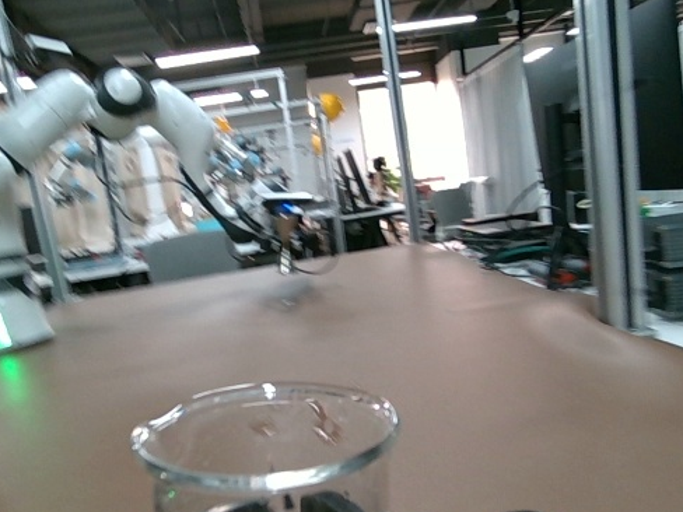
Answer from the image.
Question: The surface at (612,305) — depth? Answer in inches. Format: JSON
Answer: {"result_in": 25}

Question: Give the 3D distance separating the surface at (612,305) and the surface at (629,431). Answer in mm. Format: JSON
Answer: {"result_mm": 251}

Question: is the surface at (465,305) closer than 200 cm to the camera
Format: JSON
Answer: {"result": true}

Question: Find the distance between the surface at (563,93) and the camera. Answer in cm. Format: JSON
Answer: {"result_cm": 121}

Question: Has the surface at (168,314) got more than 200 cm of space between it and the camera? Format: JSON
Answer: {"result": false}

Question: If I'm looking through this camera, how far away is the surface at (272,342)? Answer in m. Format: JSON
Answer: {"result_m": 0.84}

